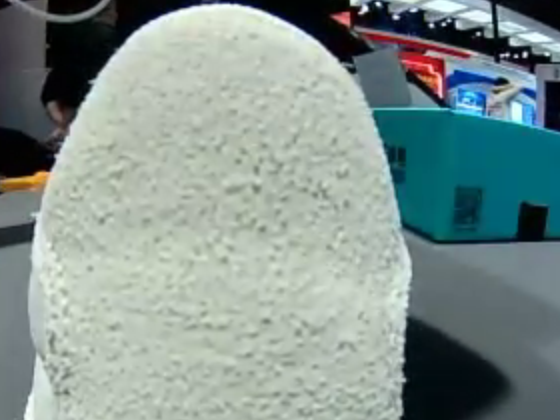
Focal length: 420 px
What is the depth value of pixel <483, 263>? Roughly 38.2 cm.
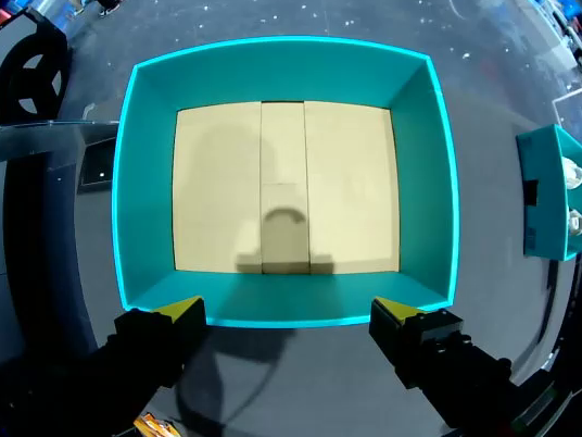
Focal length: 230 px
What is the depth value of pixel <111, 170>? Roughly 32.7 cm.
